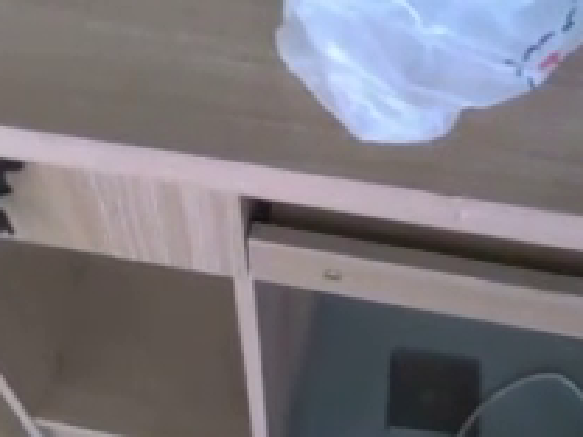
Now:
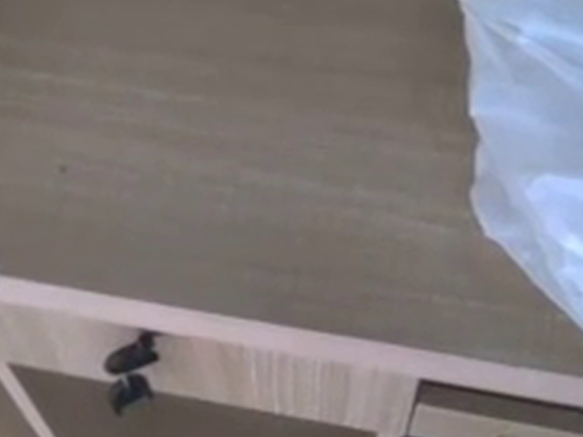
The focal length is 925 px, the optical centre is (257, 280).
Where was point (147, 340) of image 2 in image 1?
[0, 171]
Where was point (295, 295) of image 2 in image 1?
[117, 117]
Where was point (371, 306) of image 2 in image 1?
[182, 126]
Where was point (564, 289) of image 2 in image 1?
[337, 98]
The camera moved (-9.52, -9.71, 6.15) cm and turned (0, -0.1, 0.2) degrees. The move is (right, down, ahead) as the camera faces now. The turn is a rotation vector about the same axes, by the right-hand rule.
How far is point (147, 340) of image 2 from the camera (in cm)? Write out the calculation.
Same point in image 1: (0, 171)
Lens distortion: small
Without the rotation = (0, 171) rotated by (0, 0.1, -0.2) degrees = (1, 172)
Disparity in y = 172 - 340 = -168 px
Pixels from centre = 172 - 280 = -108 px
Depth = (focal length * move down - pixels from centre * move ahead) / disparity = (925 * (-9.71) - (-108) * 6.15) / (-168) = (-8981.75 - (-664.2)) / (-168) = -8317.55 / (-168) = 49.5 cm
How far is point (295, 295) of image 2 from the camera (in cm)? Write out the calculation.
Same point in image 1: (117, 117)
Lens distortion: small
Without the rotation = (117, 117) rotated by (0, 0.1, -0.2) degrees = (118, 118)
Disparity in x = 118 - 295 = -177 px
Pixels from centre = 118 - 257 = -139 px
Depth = (focal length * move right - pixels from centre * move ahead) / disparity = (925 * (-9.52) - (-139) * 6.15) / (-177) = (-8806 - (-854.85)) / (-177) = -7951.15 / (-177) = 44.9 cm
